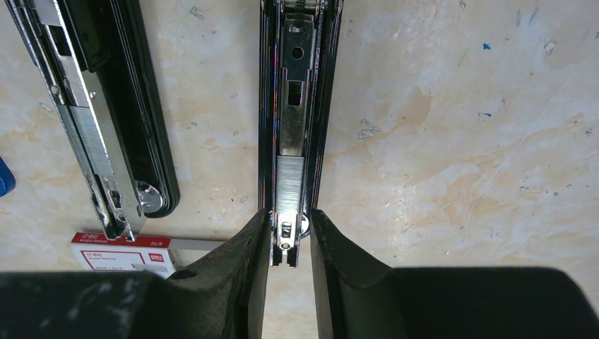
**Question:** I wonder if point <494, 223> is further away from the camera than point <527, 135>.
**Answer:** yes

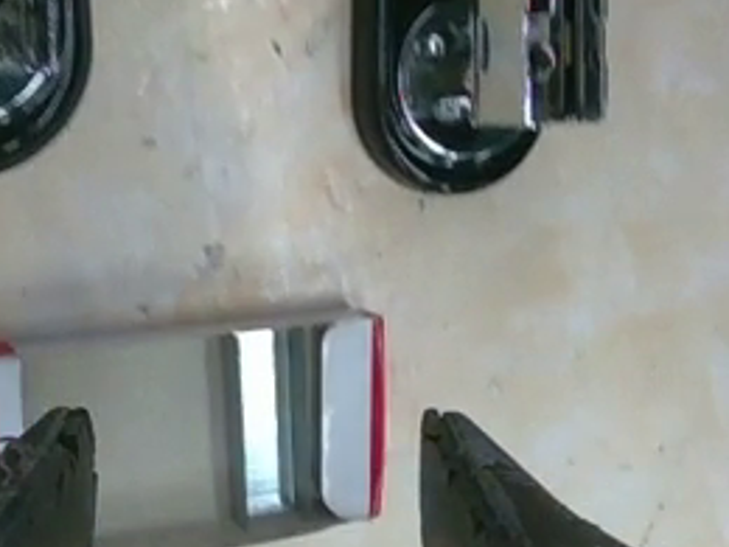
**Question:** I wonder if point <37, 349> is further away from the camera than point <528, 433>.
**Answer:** no

